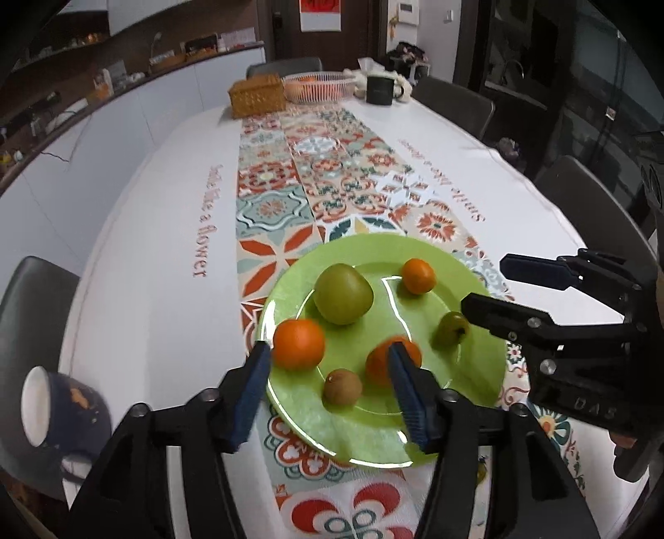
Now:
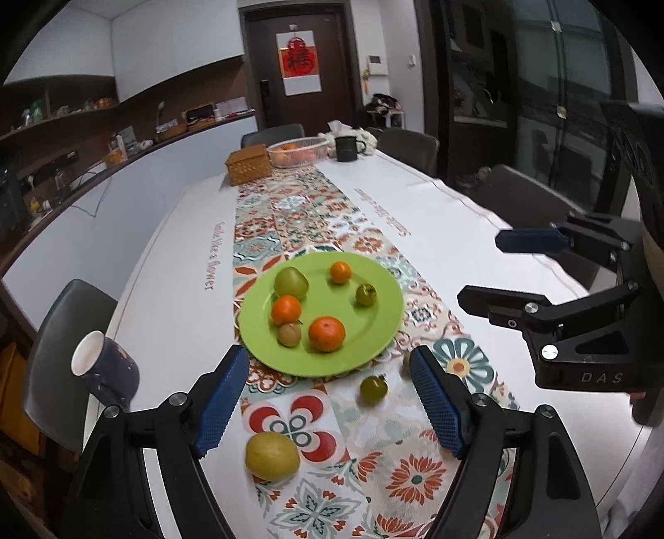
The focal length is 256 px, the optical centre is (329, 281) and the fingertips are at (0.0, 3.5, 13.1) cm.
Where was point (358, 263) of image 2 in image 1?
[439, 262]
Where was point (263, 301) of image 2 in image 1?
[294, 316]
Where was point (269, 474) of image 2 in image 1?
out of view
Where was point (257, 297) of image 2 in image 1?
[283, 306]
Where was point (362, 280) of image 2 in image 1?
[450, 295]
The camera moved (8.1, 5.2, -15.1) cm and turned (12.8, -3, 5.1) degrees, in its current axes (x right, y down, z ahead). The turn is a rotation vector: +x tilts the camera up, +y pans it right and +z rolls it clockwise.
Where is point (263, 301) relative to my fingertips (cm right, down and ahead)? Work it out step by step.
Same point in image 1: (294, 316)
Lens distortion: small
Corrected for the turn = (294, 316) rotated by (-12.8, 3, -5.1) degrees = (312, 379)
Disparity in y = 379 − 301 = 78 px
Pixels from centre = 379 − 281 = 98 px
Depth = (focal length × move down − pixels from centre × move ahead) / disparity = (256 × 5.2 − 98 × (-15.1)) / 78 = (1331.2 − (-1479.8)) / 78 = 2811 / 78 = 36.0 cm
Right of the camera ≈ -9.5 cm
Down from the camera ≈ 2.8 cm
Offset = (right, down, depth) − fingertips = (-9.5, 2.8, 36.0) − (0.0, 3.5, 13.1) = (-9.5, -0.7, 22.9) cm
Would the fingertips close on that exact spot? no
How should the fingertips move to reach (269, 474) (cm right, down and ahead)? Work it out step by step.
Same point in image 1: out of view, so can't triangulate
Depth ≈ 16.5 cm
Right of the camera ≈ -5.0 cm
Down from the camera ≈ 16.1 cm
Offset = (right, down, depth) − fingertips = (-5.0, 16.1, 16.5) − (0.0, 3.5, 13.1) = (-5.0, 12.6, 3.4) cm
Would the fingertips close on that exact spot? no
